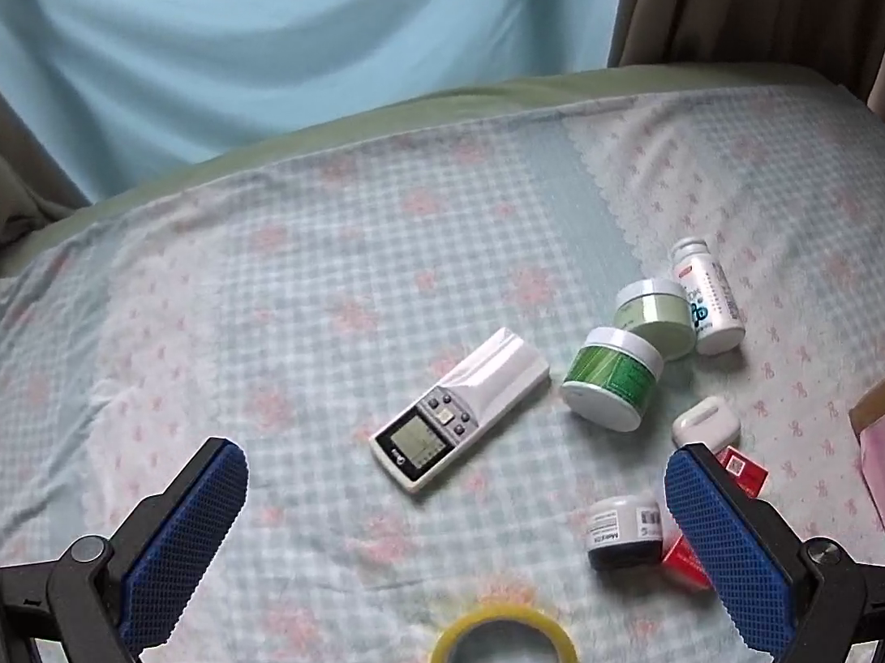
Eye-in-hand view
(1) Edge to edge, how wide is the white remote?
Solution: 5.6 centimeters
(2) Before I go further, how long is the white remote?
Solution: 15.5 centimeters
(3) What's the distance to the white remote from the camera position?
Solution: 39.1 centimeters
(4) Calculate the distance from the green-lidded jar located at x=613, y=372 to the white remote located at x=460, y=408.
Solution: 12.4 centimeters
